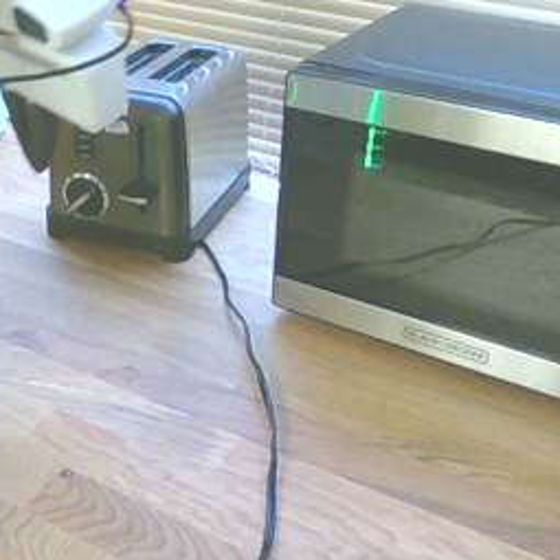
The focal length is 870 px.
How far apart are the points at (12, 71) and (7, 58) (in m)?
0.012
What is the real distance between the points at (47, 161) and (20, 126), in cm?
4.2
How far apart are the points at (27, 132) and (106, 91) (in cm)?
13.2
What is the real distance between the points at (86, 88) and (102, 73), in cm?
1.6
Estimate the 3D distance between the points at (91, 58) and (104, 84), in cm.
2.4
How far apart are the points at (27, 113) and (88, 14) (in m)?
0.146
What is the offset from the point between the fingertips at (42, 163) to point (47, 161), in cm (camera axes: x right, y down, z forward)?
0.6, -0.1, -1.1
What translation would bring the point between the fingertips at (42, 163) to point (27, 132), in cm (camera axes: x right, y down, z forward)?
-0.7, -2.2, -3.7
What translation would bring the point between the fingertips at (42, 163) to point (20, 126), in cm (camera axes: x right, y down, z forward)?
-1.3, -2.8, -3.7
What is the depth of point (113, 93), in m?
0.654
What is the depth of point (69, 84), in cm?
65.5
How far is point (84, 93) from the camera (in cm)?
64.1
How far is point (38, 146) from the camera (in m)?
0.754
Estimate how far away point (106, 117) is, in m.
0.660
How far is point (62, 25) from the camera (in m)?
0.601
